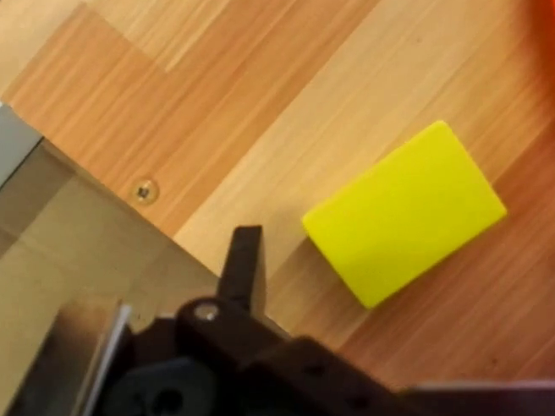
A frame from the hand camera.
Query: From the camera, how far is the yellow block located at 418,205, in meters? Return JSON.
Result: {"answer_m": 0.154}
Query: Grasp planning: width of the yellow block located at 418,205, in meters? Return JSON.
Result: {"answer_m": 0.029}
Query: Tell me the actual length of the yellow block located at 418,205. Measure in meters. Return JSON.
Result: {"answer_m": 0.043}
